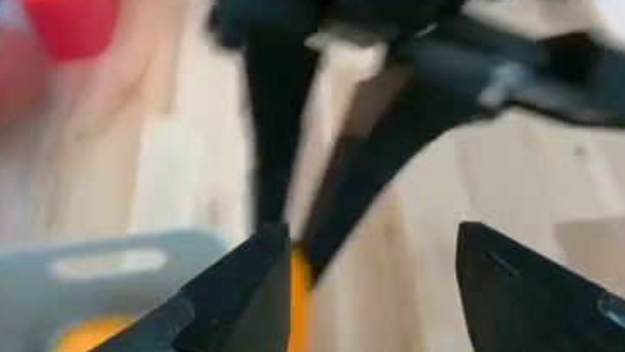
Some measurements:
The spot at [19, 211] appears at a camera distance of 15 inches.
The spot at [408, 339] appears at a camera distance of 12 inches.
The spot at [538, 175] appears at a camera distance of 14 inches.
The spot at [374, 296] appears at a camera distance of 13 inches.
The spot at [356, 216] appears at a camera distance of 6 inches.
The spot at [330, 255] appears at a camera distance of 6 inches.
